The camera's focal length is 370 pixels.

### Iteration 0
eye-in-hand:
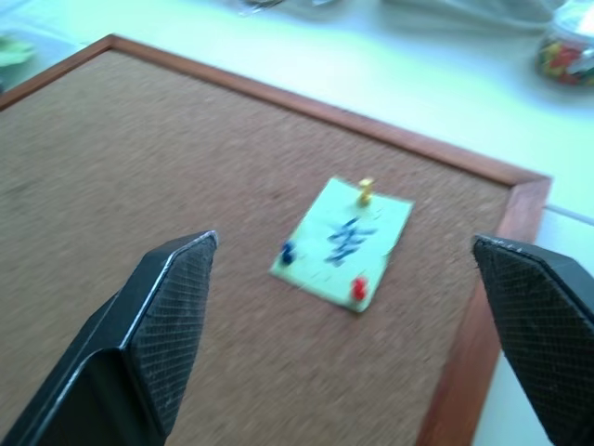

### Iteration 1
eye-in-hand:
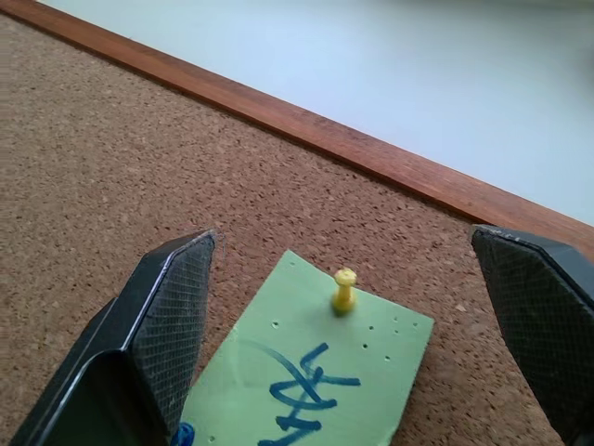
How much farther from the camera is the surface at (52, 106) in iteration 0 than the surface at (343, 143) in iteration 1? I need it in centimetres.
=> 13.8 centimeters

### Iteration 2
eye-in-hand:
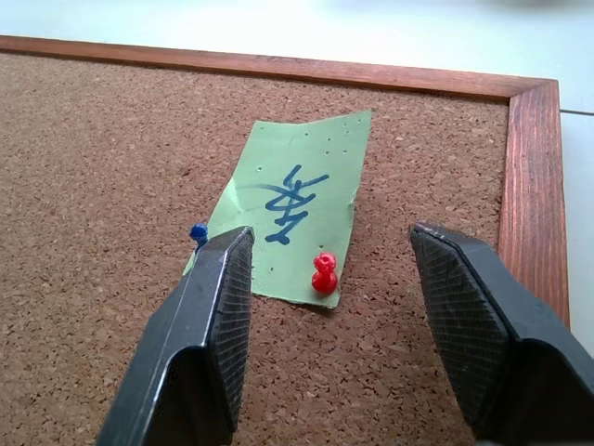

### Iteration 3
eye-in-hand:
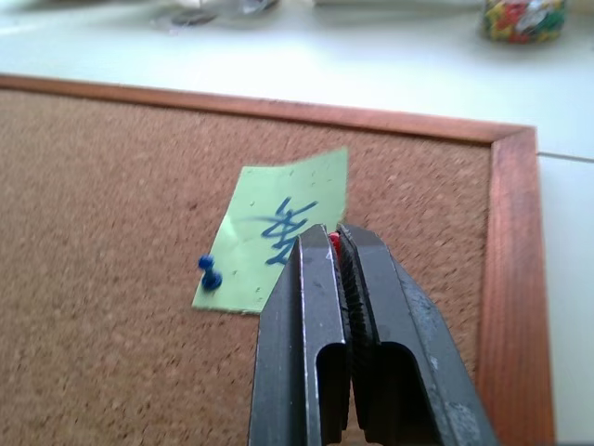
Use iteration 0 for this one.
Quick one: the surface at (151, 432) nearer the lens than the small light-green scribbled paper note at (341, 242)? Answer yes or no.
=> Yes
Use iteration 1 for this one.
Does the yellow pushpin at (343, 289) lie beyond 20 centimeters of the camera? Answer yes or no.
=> No

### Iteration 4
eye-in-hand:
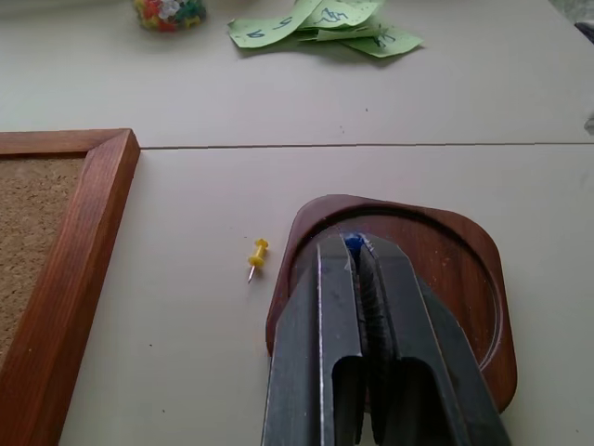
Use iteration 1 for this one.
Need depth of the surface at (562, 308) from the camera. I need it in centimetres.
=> 6.4 centimeters
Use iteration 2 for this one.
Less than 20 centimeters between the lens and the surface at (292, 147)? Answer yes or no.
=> Yes

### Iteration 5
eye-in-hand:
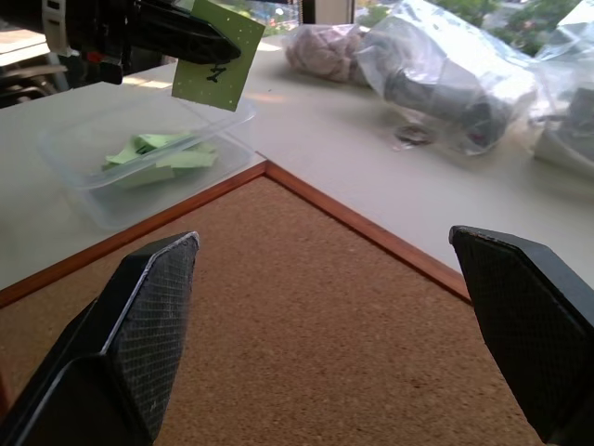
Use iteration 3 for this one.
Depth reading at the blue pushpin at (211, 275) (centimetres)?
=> 12.6 centimeters
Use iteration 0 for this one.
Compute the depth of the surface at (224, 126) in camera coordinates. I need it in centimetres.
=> 26.1 centimeters
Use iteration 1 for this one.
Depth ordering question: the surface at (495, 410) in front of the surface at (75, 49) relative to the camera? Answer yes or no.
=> Yes
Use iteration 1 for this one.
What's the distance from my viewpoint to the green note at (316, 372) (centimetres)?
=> 10.1 centimeters
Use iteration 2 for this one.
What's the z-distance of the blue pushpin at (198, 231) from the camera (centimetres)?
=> 11.3 centimeters
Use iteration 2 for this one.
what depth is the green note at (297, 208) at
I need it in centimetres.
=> 12.8 centimeters
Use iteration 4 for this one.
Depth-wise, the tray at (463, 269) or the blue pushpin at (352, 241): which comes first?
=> The blue pushpin
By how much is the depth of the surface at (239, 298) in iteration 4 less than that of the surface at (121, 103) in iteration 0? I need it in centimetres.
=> 12.2 centimeters
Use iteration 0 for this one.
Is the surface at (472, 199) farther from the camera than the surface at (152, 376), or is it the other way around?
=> The surface at (472, 199)
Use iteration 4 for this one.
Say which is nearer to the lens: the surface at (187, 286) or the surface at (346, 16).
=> The surface at (187, 286)
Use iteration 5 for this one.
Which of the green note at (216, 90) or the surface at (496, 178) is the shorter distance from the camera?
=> The green note at (216, 90)
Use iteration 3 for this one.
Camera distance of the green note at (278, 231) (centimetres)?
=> 14.2 centimeters
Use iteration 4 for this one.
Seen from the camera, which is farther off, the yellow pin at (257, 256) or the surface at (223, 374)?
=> The yellow pin at (257, 256)
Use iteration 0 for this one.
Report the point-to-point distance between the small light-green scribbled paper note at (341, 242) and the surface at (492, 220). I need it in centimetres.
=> 8.5 centimeters
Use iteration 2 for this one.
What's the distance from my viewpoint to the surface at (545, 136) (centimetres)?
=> 13.5 centimeters
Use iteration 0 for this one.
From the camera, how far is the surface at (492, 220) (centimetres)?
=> 20.0 centimeters
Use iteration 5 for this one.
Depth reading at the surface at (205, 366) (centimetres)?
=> 22.5 centimeters
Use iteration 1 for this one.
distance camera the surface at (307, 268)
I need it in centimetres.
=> 11.9 centimeters
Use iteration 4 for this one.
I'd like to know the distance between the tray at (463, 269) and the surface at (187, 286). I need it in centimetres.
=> 12.5 centimeters
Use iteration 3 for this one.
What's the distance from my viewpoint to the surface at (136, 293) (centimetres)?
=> 12.9 centimeters
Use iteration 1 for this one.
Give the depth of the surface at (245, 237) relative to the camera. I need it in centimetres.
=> 12.7 centimeters
